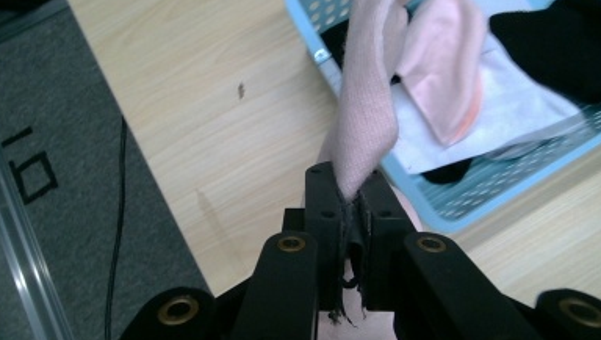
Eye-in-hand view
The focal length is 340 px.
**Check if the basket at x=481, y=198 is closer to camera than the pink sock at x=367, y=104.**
No.

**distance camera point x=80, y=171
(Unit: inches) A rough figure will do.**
39 in.

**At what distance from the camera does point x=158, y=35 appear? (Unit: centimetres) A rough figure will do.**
35 cm.

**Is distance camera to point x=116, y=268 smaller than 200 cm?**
Yes.

